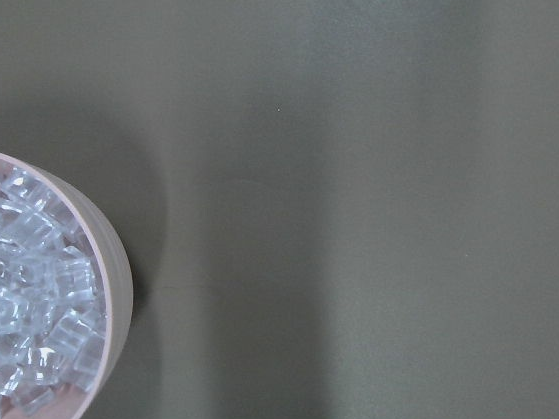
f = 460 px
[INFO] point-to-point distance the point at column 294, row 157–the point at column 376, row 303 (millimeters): 126
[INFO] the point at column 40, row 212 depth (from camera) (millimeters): 313
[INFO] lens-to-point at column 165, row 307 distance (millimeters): 372
